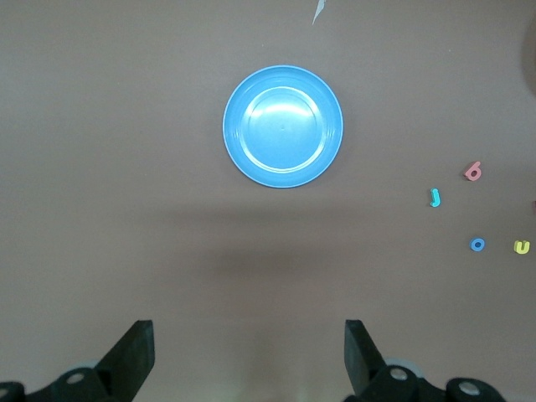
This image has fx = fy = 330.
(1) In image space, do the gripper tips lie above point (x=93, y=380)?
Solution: yes
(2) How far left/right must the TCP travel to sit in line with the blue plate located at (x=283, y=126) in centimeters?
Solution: 3.1cm to the right
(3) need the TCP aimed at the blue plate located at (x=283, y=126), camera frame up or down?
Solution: up
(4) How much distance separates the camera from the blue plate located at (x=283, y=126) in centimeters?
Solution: 55.0cm
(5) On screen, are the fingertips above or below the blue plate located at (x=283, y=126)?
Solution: below
